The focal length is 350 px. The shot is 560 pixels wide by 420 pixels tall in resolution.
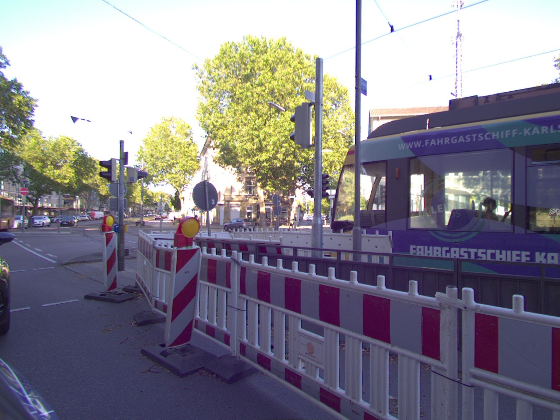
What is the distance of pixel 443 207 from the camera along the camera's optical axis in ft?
18.5

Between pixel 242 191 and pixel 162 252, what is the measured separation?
49.2 meters

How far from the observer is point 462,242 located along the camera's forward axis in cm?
546

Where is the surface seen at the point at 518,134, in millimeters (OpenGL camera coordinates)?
(3552, 1082, -5029)

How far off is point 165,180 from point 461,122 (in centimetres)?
5804

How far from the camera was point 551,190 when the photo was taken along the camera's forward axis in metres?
4.76

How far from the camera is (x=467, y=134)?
5.47m

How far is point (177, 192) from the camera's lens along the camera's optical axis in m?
79.3

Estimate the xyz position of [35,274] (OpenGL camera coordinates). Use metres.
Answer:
(-6.13, -1.57, -9.09)

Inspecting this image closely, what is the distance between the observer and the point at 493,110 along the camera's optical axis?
17.8 ft

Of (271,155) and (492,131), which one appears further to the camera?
(271,155)

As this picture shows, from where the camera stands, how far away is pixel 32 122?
38708 millimetres

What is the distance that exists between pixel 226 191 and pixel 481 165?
164ft

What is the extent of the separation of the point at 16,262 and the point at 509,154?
13.6 meters

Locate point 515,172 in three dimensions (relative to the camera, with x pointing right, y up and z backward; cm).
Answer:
(351, 55, -503)

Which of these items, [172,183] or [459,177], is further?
[172,183]

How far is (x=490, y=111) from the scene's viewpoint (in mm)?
5467

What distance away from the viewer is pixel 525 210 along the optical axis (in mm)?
4954

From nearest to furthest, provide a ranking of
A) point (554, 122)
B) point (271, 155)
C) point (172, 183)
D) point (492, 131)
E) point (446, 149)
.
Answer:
point (554, 122)
point (492, 131)
point (446, 149)
point (271, 155)
point (172, 183)

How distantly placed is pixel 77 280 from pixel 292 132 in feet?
20.6

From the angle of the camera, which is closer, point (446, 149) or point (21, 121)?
point (446, 149)

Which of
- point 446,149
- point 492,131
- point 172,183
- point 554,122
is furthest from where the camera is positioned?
point 172,183

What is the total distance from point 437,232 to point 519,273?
4.18 feet
